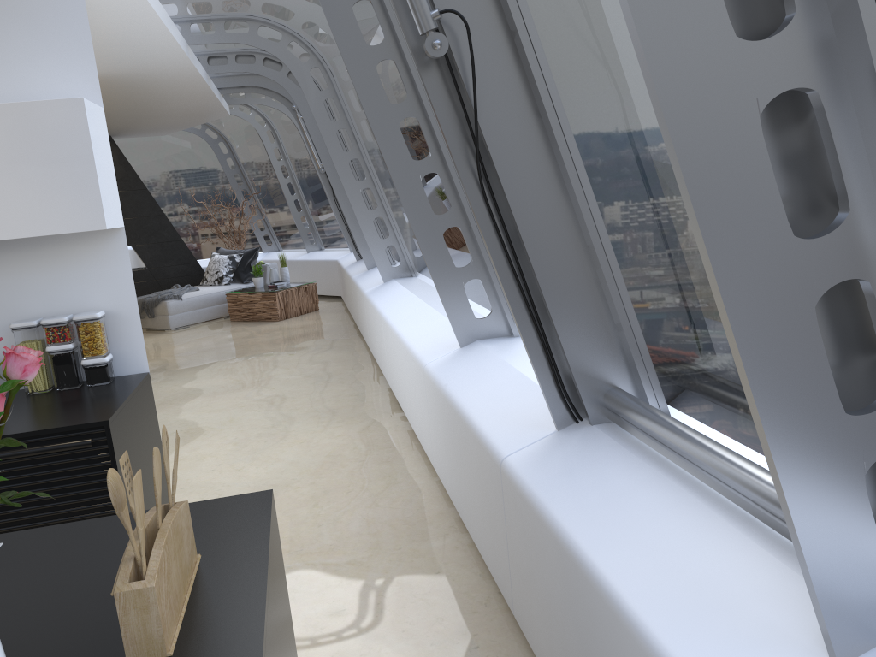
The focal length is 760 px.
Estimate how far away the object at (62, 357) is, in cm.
330.3
